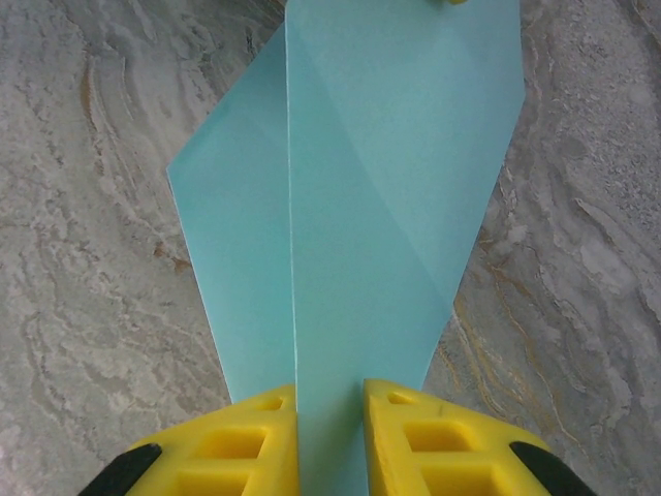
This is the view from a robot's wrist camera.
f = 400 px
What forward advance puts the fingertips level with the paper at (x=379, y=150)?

18 millimeters from the fingertips.

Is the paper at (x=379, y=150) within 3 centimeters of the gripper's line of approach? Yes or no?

No.

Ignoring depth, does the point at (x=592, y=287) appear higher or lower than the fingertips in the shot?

The point at (x=592, y=287) is higher in the shot.

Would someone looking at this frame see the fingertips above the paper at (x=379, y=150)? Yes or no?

No.

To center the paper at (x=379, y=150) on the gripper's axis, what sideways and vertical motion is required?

It's 9 millimeters to the right and 54 millimeters up in the gripper's frame.

